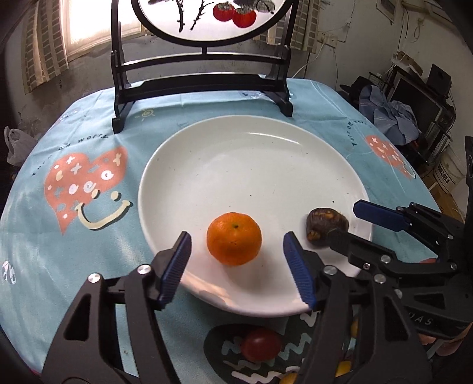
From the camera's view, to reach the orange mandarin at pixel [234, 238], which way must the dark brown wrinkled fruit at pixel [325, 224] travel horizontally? left
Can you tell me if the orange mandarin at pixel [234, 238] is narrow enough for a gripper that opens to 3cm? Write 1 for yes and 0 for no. 0
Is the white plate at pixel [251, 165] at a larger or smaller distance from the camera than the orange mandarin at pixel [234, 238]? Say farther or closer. farther
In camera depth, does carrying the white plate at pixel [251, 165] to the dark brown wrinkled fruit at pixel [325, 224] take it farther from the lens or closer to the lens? closer
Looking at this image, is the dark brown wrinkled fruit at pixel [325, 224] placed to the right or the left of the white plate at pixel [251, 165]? right
